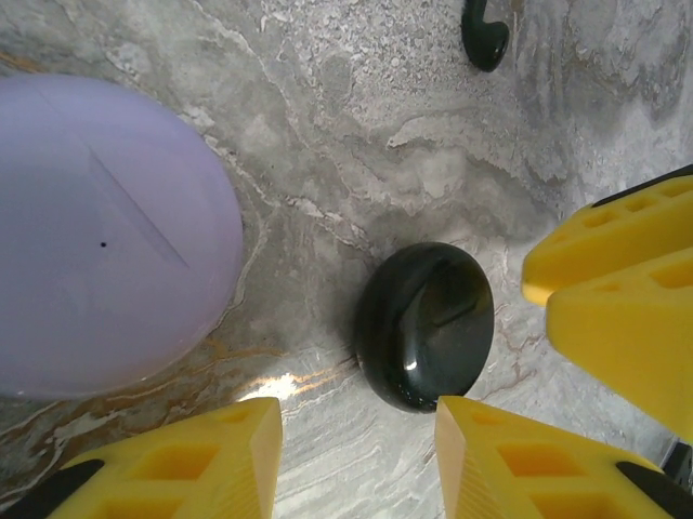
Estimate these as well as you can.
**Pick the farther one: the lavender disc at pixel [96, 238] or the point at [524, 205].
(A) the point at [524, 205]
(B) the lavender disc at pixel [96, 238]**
A

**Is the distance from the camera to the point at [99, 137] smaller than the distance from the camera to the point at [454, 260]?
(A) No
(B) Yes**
B

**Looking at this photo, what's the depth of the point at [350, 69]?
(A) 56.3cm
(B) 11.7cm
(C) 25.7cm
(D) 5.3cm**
B

